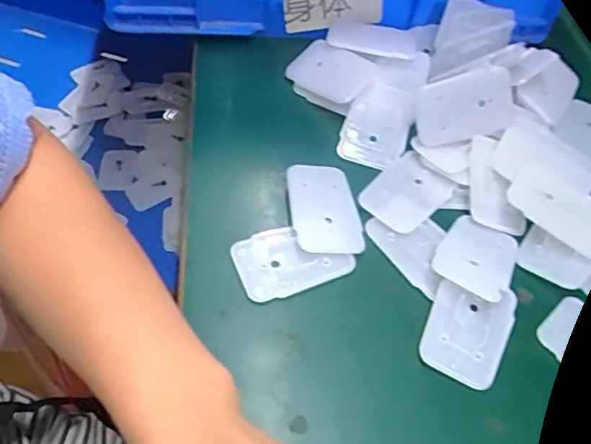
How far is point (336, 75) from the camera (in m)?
0.42
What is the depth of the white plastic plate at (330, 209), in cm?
35.7
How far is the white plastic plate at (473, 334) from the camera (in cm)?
31.5
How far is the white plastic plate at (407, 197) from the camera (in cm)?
37.3
